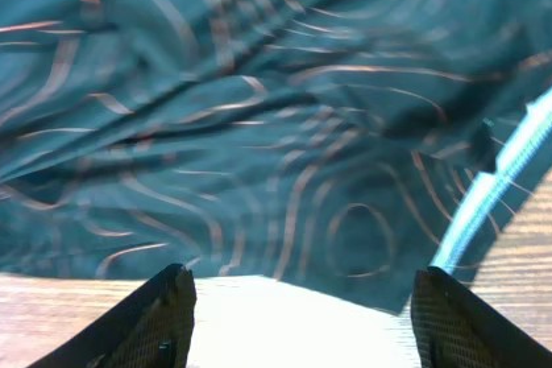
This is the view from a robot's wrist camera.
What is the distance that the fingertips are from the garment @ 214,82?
It measures 191 millimeters.
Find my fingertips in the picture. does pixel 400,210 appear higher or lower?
In the picture, pixel 400,210 appears higher than the fingertips.
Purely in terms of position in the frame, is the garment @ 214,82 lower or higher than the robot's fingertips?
The garment @ 214,82 is higher in the frame.
